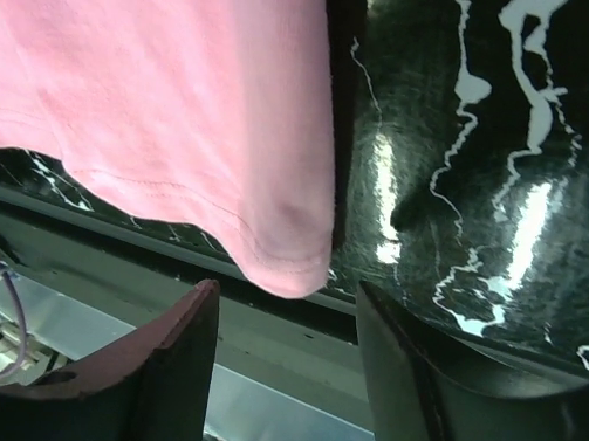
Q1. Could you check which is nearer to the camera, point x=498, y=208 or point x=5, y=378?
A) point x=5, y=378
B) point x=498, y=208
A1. B

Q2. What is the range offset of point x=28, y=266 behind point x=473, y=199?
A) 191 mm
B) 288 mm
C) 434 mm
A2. B

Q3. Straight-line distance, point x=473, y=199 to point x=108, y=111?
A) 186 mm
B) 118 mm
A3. B

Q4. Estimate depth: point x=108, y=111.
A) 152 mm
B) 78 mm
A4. A

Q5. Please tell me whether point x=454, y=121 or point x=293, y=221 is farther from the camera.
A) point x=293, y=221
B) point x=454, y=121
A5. A

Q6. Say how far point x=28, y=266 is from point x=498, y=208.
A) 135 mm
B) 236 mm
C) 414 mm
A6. C

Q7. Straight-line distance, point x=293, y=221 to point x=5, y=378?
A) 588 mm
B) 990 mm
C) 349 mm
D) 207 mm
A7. A

